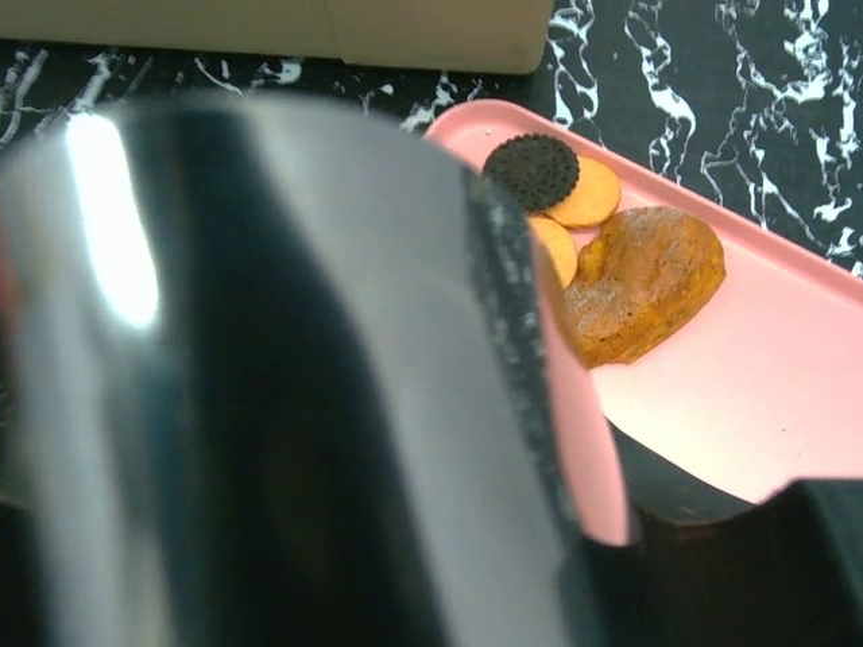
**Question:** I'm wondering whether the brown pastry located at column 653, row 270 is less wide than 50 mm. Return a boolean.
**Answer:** false

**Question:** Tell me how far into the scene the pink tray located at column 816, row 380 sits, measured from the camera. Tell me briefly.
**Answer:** Depth: 276 mm.

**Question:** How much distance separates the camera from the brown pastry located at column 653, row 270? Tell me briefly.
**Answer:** It's about 265 mm away.

